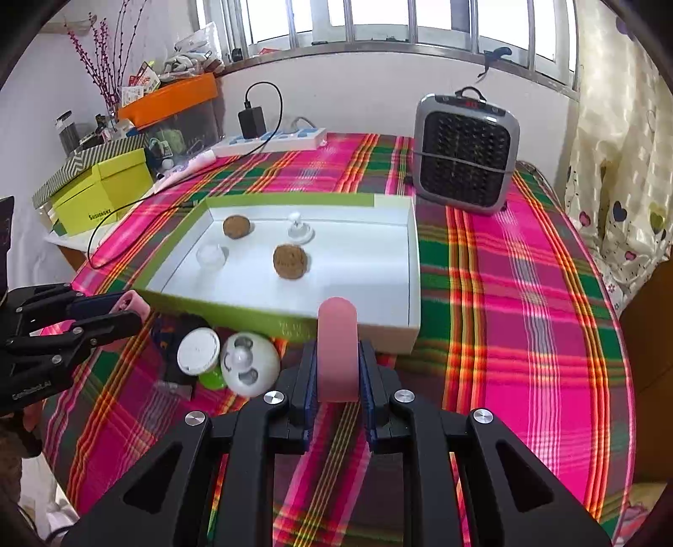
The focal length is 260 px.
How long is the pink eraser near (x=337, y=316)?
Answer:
47 mm
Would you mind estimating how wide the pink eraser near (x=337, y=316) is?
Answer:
17 mm
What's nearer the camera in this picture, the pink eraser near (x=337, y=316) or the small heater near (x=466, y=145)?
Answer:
the pink eraser
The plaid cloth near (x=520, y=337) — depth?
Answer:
163 mm
